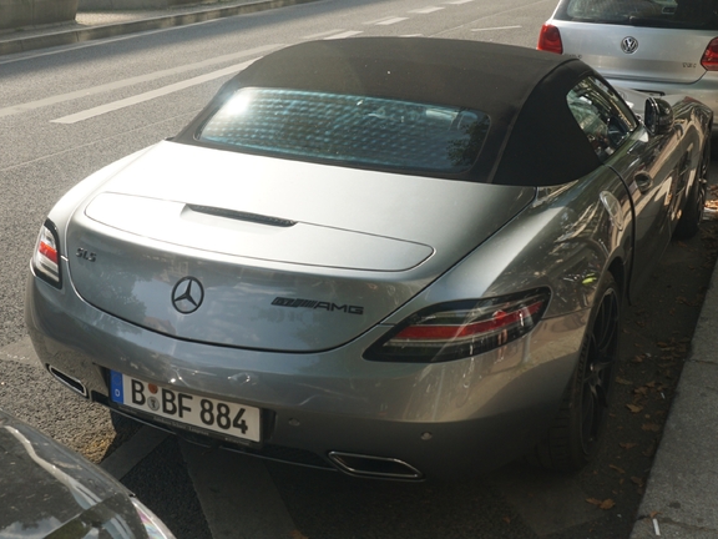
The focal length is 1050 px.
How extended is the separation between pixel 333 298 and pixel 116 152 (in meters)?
6.28

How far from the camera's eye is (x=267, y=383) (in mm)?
2992

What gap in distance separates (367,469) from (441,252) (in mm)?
689

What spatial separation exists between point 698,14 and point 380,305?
616 cm

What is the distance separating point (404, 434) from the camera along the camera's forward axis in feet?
9.88

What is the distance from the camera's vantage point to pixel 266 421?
307 cm

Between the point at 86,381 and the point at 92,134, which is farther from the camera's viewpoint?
the point at 92,134

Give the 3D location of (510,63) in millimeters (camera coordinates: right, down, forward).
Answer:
(628, -855, 4328)

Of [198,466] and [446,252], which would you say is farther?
[198,466]

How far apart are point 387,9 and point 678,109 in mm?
17189

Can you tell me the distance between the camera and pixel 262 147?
3.86 meters

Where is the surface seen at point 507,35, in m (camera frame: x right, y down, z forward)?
(2.47, -3.88, 17.34)

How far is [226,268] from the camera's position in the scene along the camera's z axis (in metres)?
3.08

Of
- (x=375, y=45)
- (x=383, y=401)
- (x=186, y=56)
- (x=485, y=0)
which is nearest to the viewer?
(x=383, y=401)

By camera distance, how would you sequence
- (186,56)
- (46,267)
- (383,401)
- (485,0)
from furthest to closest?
(485,0)
(186,56)
(46,267)
(383,401)

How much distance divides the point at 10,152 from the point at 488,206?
255 inches

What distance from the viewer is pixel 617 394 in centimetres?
450

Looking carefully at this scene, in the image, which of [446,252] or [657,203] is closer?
[446,252]

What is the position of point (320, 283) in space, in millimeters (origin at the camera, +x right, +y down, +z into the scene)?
(-109, 41, 3013)

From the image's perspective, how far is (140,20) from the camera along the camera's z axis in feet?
63.4

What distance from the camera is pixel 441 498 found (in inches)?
142

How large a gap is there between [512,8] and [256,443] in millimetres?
20249

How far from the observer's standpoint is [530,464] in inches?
147
